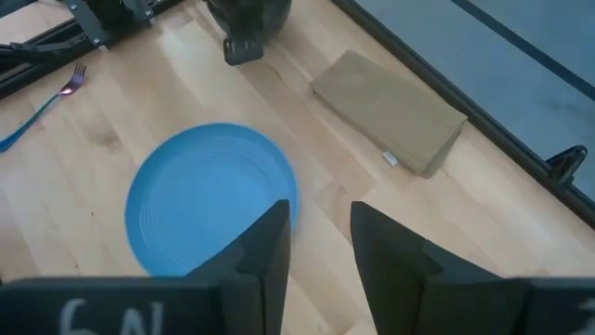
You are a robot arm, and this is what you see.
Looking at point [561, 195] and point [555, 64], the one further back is point [555, 64].
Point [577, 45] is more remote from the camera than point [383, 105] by 1.024m.
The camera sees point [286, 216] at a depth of 0.091m.
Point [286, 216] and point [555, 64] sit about 1.996m from each other.
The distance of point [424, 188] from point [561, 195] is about 0.203m.
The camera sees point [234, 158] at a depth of 0.487m.
